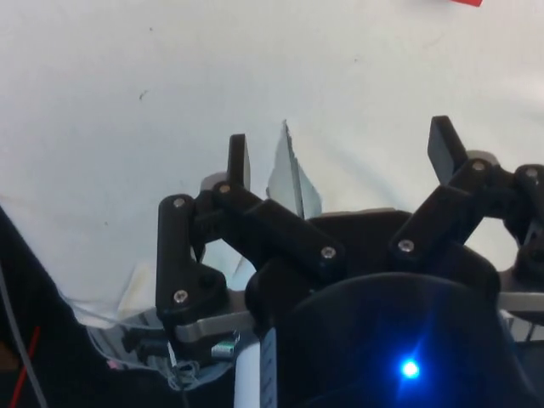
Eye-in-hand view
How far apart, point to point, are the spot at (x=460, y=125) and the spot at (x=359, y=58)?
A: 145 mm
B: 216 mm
A
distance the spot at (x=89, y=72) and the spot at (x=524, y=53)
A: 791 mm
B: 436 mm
B
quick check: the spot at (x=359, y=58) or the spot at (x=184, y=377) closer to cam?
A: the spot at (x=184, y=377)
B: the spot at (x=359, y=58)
B
